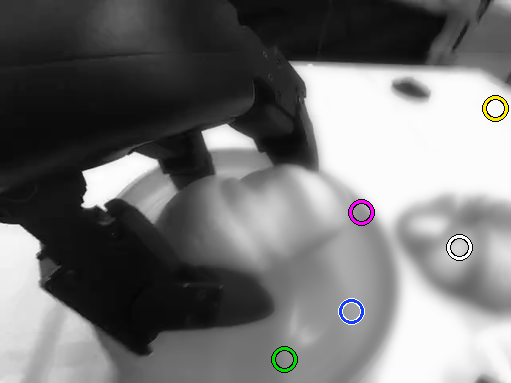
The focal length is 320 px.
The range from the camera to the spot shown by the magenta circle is 24.1 centimetres.
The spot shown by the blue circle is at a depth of 19.9 centimetres.
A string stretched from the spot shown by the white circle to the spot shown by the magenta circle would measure 6.9 centimetres.
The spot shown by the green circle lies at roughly 17.7 centimetres from the camera.
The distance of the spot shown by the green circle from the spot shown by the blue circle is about 5.3 centimetres.
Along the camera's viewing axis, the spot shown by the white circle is 21.1 centimetres out.
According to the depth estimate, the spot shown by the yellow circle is 44.8 centimetres from the camera.
